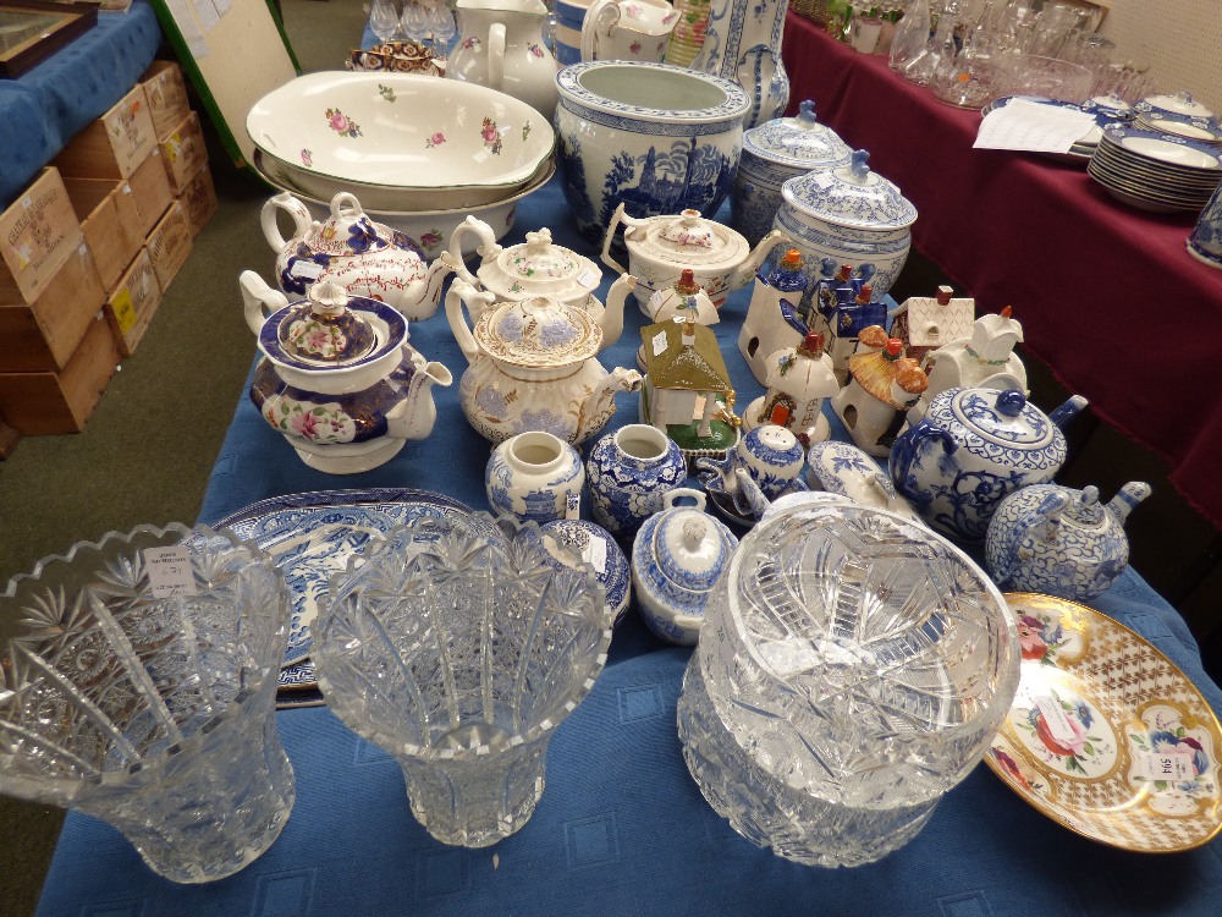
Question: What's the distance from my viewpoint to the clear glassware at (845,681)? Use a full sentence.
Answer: The distance between the camera and the clear glassware at (845,681) comes out to 62.8cm.

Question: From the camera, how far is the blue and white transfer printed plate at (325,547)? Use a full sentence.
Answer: The camera sees the blue and white transfer printed plate at (325,547) at a depth of 76.9cm.

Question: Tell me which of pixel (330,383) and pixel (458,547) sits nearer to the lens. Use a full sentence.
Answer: Of pixel (330,383) and pixel (458,547), the camera is closer to pixel (458,547).

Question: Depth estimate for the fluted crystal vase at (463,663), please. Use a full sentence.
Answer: Measured from the camera, the fluted crystal vase at (463,663) is 61.3cm away.

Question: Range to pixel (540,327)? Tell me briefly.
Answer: Measured from the camera, pixel (540,327) is 81.0cm away.

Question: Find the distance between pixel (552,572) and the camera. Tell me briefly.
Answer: The photo places pixel (552,572) at a depth of 56.6cm.

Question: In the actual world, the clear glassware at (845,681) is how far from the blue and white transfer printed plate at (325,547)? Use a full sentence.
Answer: The distance of the clear glassware at (845,681) from the blue and white transfer printed plate at (325,547) is about 44.9cm.

